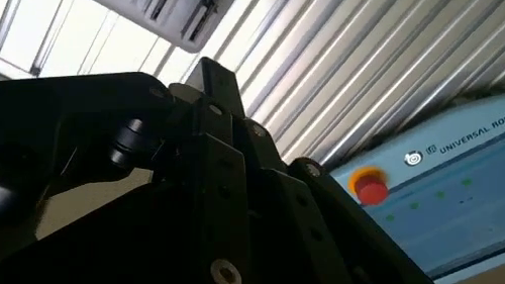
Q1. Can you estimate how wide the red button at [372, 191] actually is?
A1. Looks like 3.0 cm.

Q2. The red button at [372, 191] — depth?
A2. Roughly 37.4 cm from the viewpoint.

